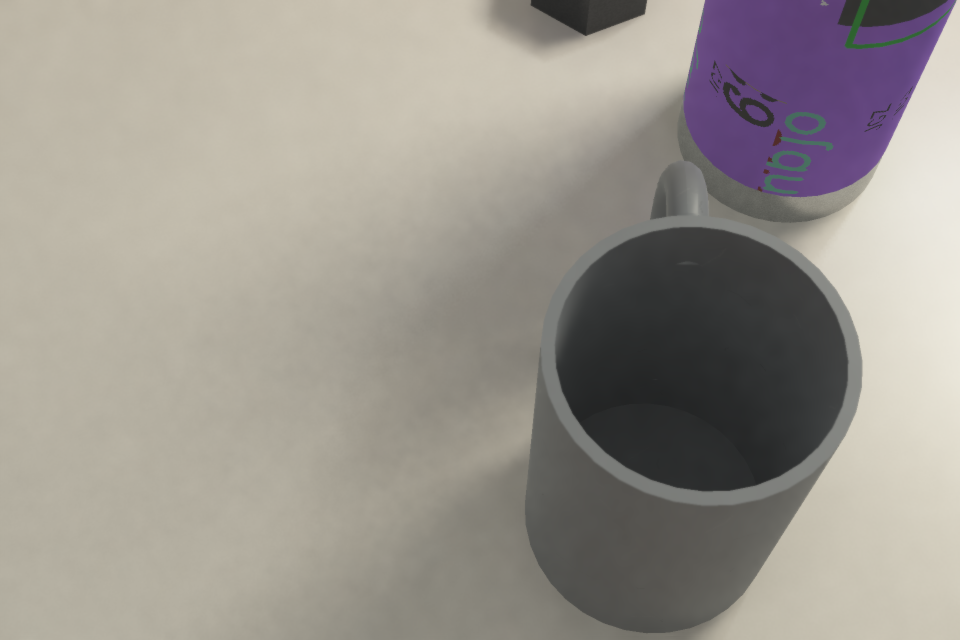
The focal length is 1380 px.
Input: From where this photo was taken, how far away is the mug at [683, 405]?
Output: 391 mm
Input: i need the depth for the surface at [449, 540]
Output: 380 mm
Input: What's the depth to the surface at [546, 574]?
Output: 374 mm
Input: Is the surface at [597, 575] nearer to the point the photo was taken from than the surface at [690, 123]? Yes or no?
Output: yes
